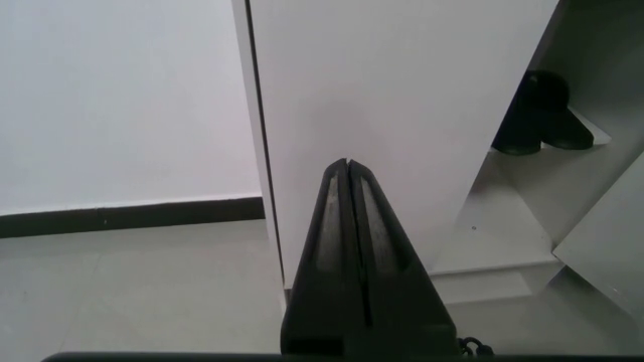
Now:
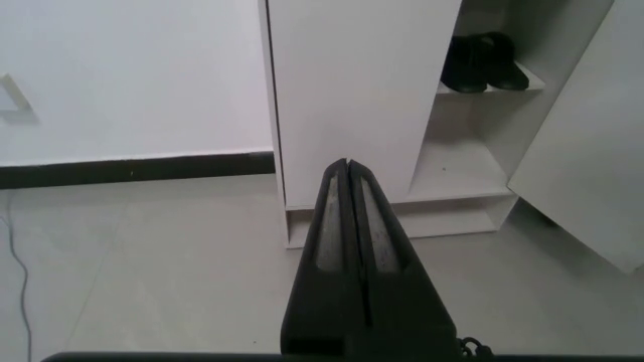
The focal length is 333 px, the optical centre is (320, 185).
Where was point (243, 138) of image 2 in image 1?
[233, 183]
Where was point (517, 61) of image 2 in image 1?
[571, 107]
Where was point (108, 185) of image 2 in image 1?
[78, 235]
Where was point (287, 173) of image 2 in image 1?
[282, 257]
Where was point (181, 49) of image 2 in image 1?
[155, 88]
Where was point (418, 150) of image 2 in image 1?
[449, 225]
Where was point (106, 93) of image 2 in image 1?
[67, 137]
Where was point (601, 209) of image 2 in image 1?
out of view
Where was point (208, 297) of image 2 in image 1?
out of view
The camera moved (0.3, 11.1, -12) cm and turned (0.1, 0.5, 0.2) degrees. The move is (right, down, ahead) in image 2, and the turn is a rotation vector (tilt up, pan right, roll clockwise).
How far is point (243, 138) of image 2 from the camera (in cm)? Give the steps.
In image 1: (233, 183)
Lens distortion: small
Corrected for the turn = (233, 183) rotated by (-0.1, -0.5, -0.2) degrees = (230, 184)
Parallax in y = 184 - 138 = 46 px
Pixels from centre = 184 - 185 = -1 px
Depth = (focal length * move down - pixels from centre * move ahead) / parallax = (333 * 11.1 - (-1) * (-12)) / 46 = (3696.3 - 12) / 46 = 3684.3 / 46 = 80.1 cm
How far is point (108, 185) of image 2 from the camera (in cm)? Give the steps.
In image 1: (78, 235)
Lens distortion: small
Corrected for the turn = (78, 235) rotated by (-0.1, -0.5, -0.2) degrees = (74, 237)
Parallax in y = 237 - 185 = 52 px
Pixels from centre = 237 - 185 = 52 px
Depth = (focal length * move down - pixels from centre * move ahead) / parallax = (333 * 11.1 - 52 * (-12)) / 52 = (3696.3 - (-624)) / 52 = 4320.3 / 52 = 83.1 cm
